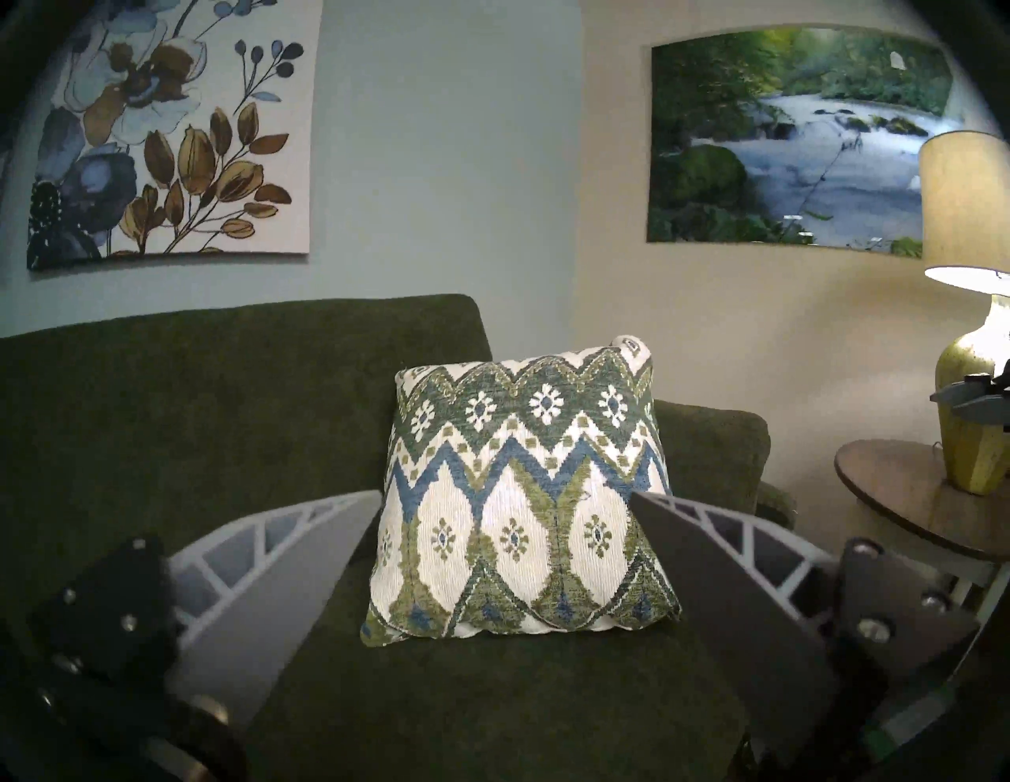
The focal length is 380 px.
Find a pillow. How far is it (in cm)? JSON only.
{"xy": [520, 492], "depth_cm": 41.2}
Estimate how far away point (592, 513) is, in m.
0.399
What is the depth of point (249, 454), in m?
0.499
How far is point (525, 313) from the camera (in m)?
1.578
